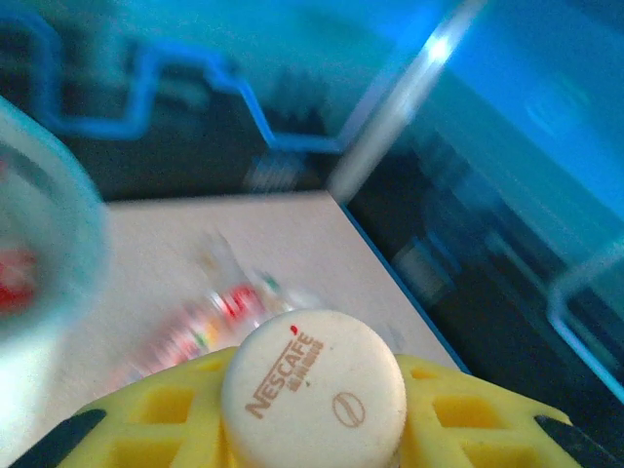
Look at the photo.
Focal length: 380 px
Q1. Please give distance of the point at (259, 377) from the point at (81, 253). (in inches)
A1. Roughly 8.8 inches

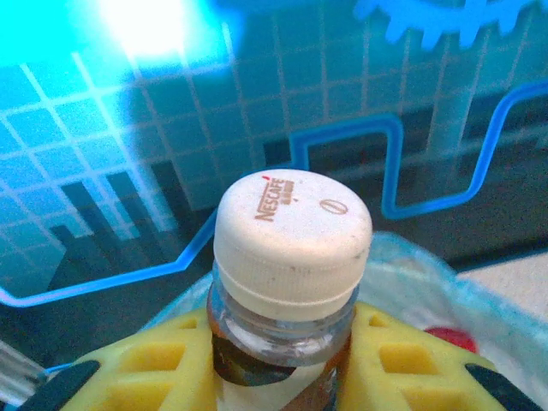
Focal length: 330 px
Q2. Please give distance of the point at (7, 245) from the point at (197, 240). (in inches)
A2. Roughly 7.6 inches

